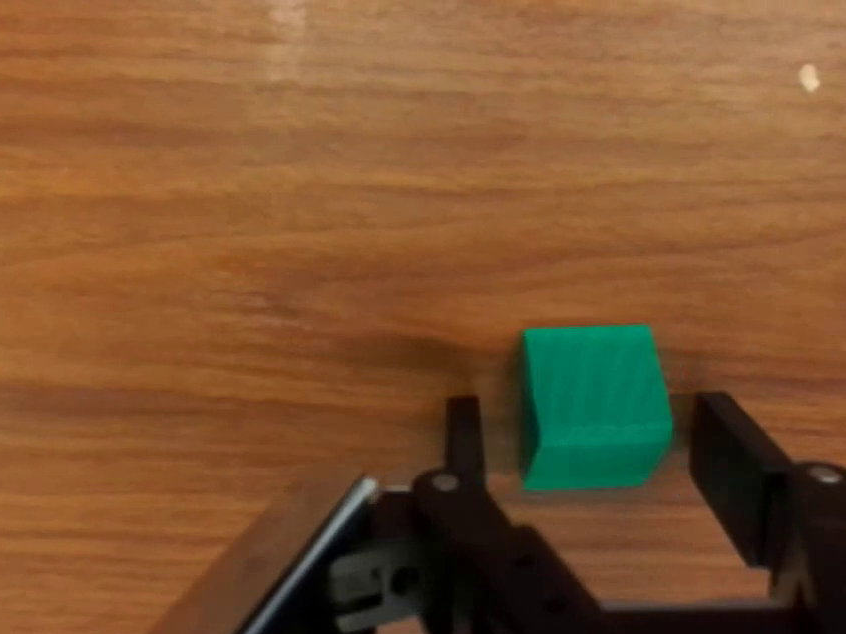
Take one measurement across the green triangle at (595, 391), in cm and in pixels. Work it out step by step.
Real span ≈ 3.8 cm
Opposite edges: (593, 326), (598, 489)
Span in pixels = √((598 - 593)² + (489 - 326)²) = 163 px
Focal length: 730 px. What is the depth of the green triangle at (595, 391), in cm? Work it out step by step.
Distance = focal length × real span / span in pixels = 730 × 3.8 / 163 = 17.0 cm
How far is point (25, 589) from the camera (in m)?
0.186
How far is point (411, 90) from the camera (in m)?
0.161
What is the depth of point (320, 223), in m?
0.168
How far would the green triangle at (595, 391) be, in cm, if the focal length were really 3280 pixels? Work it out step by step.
Distance = focal length × real span / span in pixels = 3280 × 3.8 / 163 = 76.5 cm
